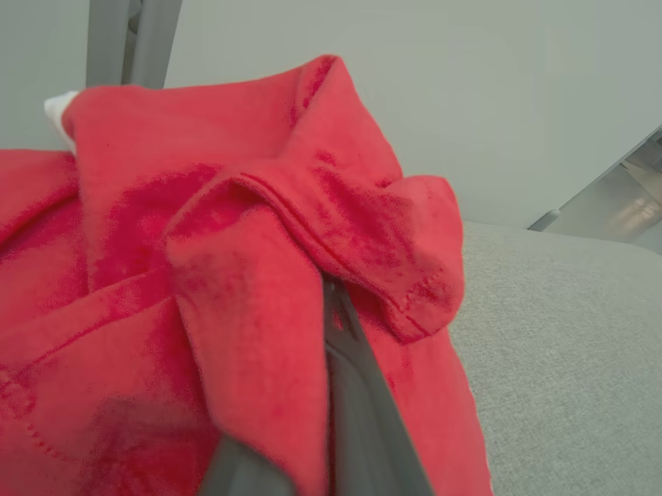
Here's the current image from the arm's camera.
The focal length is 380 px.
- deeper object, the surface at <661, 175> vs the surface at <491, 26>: the surface at <661, 175>
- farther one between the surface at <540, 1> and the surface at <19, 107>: the surface at <540, 1>
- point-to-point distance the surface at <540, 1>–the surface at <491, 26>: 5.1cm
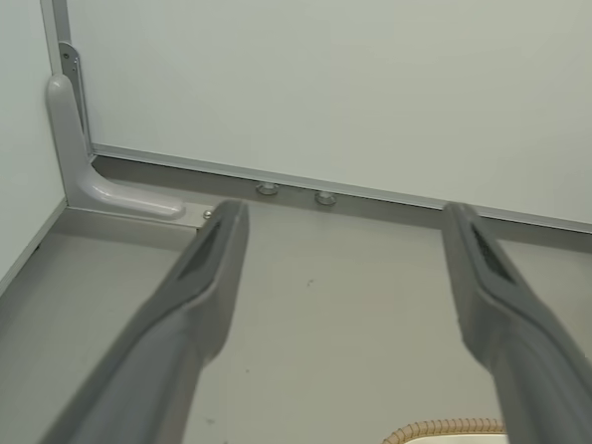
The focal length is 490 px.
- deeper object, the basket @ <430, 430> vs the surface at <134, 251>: the surface at <134, 251>
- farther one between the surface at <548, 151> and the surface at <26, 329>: the surface at <548, 151>
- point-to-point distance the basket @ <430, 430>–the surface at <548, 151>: 47.9cm
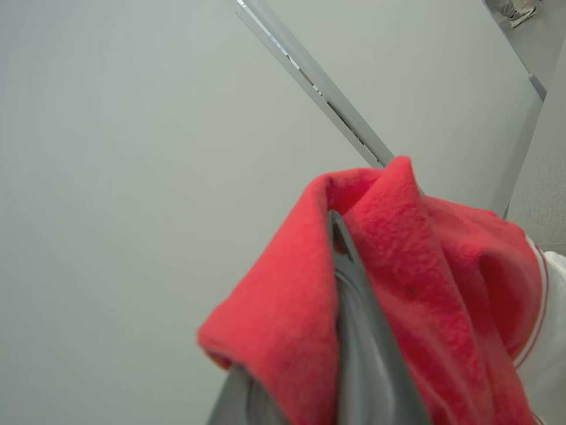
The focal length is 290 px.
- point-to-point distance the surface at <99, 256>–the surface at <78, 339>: 11.8cm
